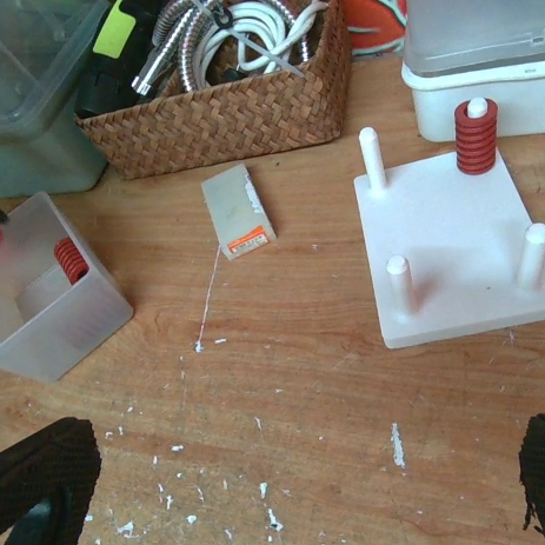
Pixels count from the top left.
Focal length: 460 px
For the fingers to line up with the red spring near column 474, row 132, the hand should shift 11.8 cm to the right.
To line up on the red spring near column 474, row 132, the camera view shows the gripper should go up.
The remaining forward travel before the fingers are even with the red spring near column 474, row 132 is 27.6 cm.
